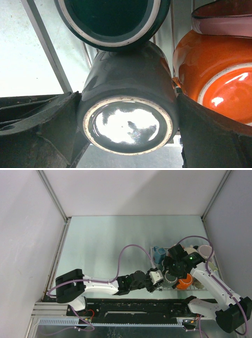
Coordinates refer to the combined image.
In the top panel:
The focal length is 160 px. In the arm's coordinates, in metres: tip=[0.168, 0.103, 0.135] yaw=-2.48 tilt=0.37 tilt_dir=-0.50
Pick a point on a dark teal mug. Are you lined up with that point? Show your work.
Dark teal mug: at (109, 9)
Spot straight below the gripper: (129, 95)
Error right in the image ≈ -0.013 m
Error up in the image ≈ 0.074 m
Image right, in the arm's axes = (cos(yaw), sin(yaw)) = (cos(-2.48), sin(-2.48)) = (-0.789, -0.614)
Image up, in the arm's axes = (-sin(yaw), cos(yaw)) = (0.614, -0.789)
Move = error right × image right + error up × image up = -0.013 × (-0.789, -0.614) + 0.074 × (0.614, -0.789) = (0.056, -0.050) m
New position = tip + move = (0.168, 0.103) + (0.056, -0.050) = (0.224, 0.053) m
Distance to move = √(0.056² + (-0.050)²) = 0.075 m
Lined up (within 0.02 m)? 0.075 ≥ 0.02, so no
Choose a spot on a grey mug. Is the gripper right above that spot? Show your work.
Grey mug: at (129, 96)
Spot straight below the gripper: (129, 95)
Error right in the image ≈ 0.006 m
Error up in the image ≈ 0.027 m
Image right, in the arm's axes = (cos(yaw), sin(yaw)) = (cos(-2.48), sin(-2.48)) = (-0.789, -0.614)
Image up, in the arm's axes = (-sin(yaw), cos(yaw)) = (0.614, -0.789)
Move = error right × image right + error up × image up = 0.006 × (-0.789, -0.614) + 0.027 × (0.614, -0.789) = (0.012, -0.025) m
New position = tip + move = (0.168, 0.103) + (0.012, -0.025) = (0.180, 0.078) m
Distance to move = √(0.012² + (-0.025)²) = 0.028 m
Lined up (within 0.02 m)? 0.028 ≥ 0.02, so no
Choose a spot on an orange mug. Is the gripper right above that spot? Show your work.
Orange mug: at (233, 73)
Spot straight below the gripper: (129, 95)
Error right in the image ≈ 0.080 m
Error up in the image ≈ 0.031 m
Image right, in the arm's axes = (cos(yaw), sin(yaw)) = (cos(-2.48), sin(-2.48)) = (-0.789, -0.614)
Image up, in the arm's axes = (-sin(yaw), cos(yaw)) = (0.614, -0.789)
Move = error right × image right + error up × image up = 0.080 × (-0.789, -0.614) + 0.031 × (0.614, -0.789) = (-0.044, -0.074) m
New position = tip + move = (0.168, 0.103) + (-0.044, -0.074) = (0.124, 0.029) m
Distance to move = √((-0.044)² + (-0.074)²) = 0.086 m
Lined up (within 0.02 m)? 0.086 ≥ 0.02, so no
